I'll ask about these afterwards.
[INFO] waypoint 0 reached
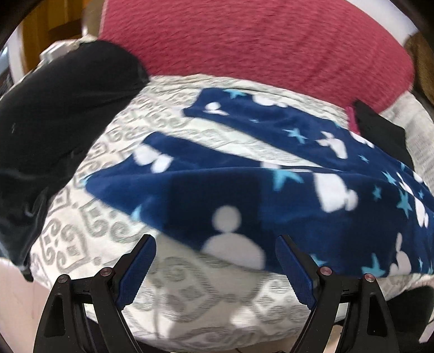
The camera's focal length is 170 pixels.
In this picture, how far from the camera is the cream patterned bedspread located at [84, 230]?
about 6.0 inches
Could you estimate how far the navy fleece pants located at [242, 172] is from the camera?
about 6.8 inches
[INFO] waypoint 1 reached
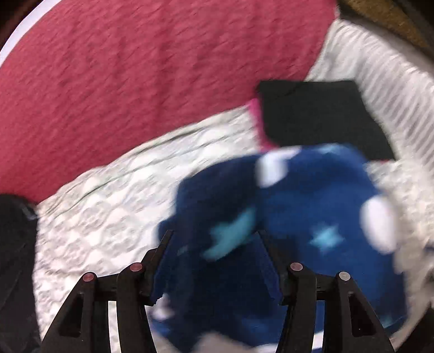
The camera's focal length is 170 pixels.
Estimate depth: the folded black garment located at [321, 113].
about 10.3 inches
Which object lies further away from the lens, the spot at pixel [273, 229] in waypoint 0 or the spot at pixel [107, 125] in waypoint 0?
the spot at pixel [107, 125] in waypoint 0
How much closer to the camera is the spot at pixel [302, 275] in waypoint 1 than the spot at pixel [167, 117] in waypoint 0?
10.5 inches
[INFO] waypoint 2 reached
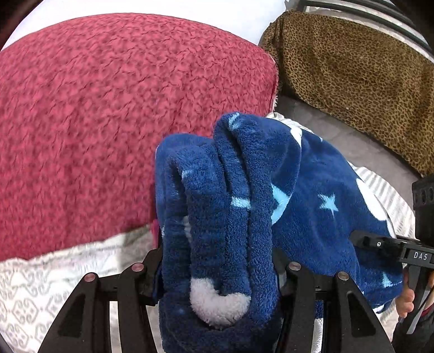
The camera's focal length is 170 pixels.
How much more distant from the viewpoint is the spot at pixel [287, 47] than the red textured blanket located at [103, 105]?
about 10.0 inches
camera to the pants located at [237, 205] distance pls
about 3.3 inches
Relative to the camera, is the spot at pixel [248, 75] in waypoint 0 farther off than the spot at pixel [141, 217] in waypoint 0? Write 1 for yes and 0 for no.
1
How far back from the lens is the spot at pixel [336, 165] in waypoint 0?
about 10.2 inches
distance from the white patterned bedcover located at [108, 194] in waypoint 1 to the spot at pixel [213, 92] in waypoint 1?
about 11.1 inches
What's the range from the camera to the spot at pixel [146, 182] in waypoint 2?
about 12.7 inches
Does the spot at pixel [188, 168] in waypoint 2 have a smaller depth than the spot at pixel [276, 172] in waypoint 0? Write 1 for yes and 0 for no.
1
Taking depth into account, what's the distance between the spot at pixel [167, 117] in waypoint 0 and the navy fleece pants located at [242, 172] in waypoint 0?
about 9.1 inches
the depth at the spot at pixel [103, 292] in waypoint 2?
about 2.2 inches
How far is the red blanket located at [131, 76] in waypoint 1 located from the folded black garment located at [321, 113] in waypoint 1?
about 13.8 inches
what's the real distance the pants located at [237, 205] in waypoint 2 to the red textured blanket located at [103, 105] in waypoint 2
about 10.6 inches
